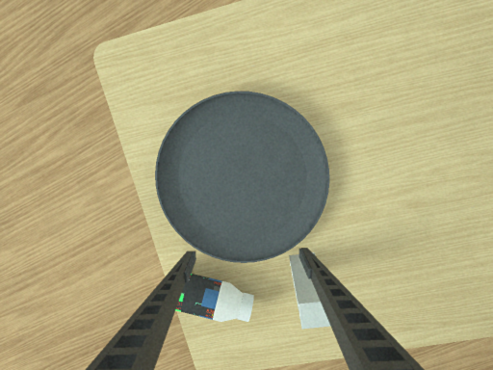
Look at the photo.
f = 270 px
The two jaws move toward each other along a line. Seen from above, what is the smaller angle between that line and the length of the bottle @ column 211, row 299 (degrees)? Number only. 15
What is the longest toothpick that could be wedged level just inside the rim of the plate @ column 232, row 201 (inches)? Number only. 7.4
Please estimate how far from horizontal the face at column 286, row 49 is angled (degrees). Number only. 0
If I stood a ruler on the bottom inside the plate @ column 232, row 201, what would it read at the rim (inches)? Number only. 0.5
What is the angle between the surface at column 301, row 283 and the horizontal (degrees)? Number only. 90
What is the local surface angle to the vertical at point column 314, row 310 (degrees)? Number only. 90
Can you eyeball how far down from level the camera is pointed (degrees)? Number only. 77
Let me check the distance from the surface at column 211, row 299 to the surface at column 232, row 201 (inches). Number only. 4.4
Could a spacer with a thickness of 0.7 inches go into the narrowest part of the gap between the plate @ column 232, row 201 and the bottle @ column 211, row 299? Yep.
